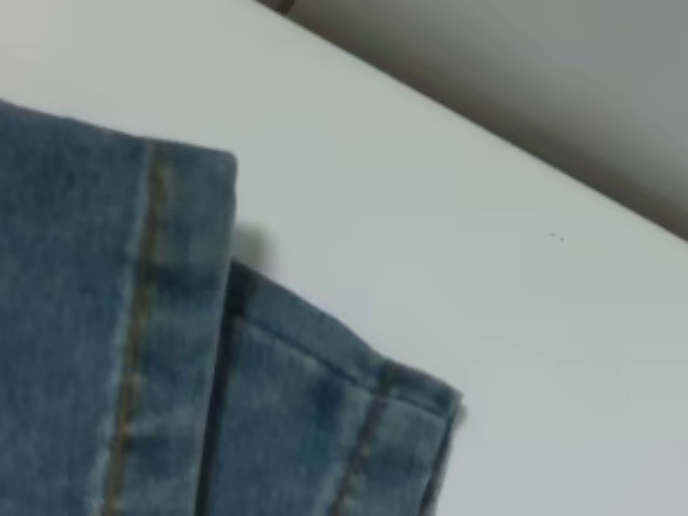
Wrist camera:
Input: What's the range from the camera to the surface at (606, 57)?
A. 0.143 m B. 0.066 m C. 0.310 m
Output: C
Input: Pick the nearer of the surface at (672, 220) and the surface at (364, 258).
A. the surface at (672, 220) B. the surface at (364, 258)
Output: B
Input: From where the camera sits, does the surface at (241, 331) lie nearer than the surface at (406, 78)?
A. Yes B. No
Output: A
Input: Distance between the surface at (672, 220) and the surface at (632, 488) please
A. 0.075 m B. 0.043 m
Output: A
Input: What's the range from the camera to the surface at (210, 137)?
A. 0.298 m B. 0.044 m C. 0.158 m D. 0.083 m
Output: A
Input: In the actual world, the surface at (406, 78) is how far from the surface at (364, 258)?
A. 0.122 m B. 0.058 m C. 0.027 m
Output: B
